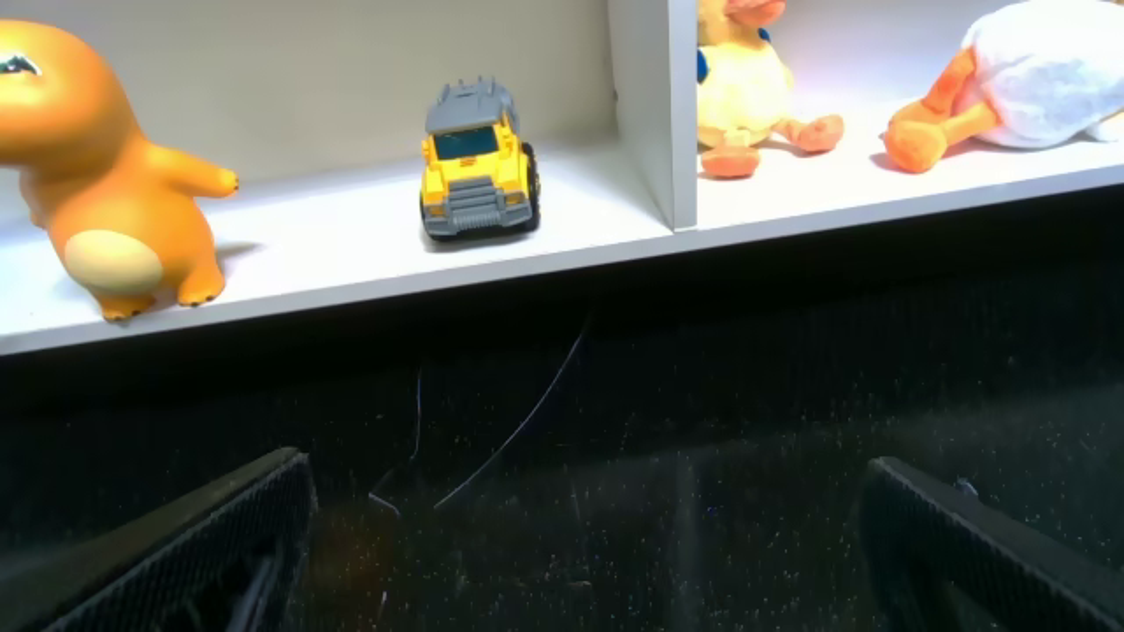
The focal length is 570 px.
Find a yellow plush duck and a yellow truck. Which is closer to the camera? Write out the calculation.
Yellow plush duck: at (743, 72), depth ≈ 34.1 cm
Yellow truck: at (482, 169), depth ≈ 29.1 cm
Comparison: 29.1 < 34.1
Closer: yellow truck
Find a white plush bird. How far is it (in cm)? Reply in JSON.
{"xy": [1028, 90], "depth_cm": 28.6}
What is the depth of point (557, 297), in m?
0.443
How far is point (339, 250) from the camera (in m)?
0.333
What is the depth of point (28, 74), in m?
0.232
